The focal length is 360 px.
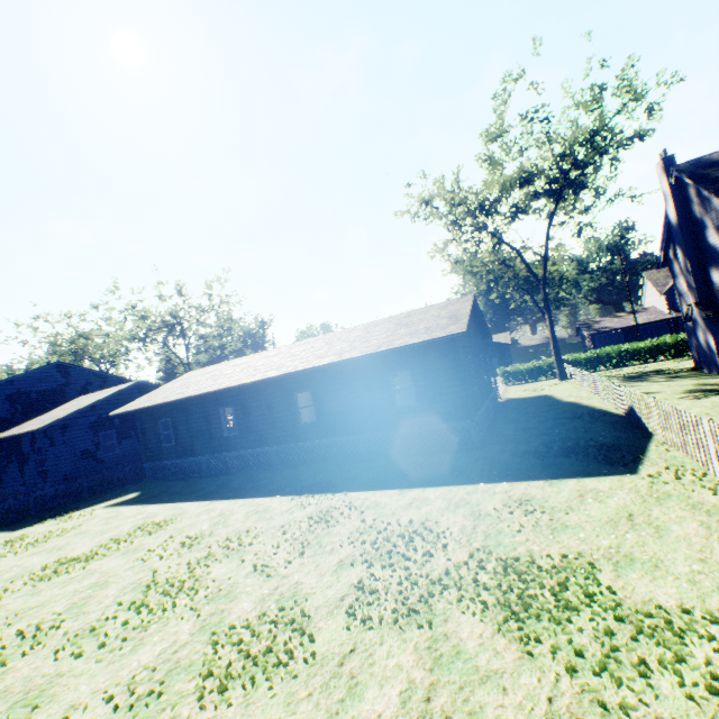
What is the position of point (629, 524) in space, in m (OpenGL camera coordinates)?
(4.87, -2.97, -6.48)

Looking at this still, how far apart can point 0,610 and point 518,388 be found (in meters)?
32.9

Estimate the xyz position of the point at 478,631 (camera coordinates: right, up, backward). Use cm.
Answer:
(154, -354, -467)

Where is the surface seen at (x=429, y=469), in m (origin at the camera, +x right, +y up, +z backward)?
(2.45, -3.82, -12.52)

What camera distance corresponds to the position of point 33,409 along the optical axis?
28797mm

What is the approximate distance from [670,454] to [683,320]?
19.3 meters

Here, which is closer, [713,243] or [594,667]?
[594,667]

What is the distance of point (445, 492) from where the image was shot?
9.93m

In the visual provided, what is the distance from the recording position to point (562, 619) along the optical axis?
180 inches

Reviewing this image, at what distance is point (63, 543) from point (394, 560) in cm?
1281

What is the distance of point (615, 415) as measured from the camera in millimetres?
14828

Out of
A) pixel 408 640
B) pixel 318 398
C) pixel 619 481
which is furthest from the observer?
pixel 318 398

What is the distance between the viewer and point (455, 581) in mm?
5711

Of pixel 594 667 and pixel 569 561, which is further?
pixel 569 561

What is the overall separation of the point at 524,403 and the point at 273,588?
19.9 meters

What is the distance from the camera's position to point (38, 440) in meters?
22.8

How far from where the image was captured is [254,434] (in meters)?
18.8

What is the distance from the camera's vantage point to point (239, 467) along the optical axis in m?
20.5

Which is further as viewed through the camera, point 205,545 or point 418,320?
point 418,320

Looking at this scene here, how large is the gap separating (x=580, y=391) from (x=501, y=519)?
18971 mm

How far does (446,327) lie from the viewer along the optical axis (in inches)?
561

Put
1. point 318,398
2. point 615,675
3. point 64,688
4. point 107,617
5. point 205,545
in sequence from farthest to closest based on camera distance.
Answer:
point 318,398 → point 205,545 → point 107,617 → point 64,688 → point 615,675

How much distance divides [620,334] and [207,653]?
212ft
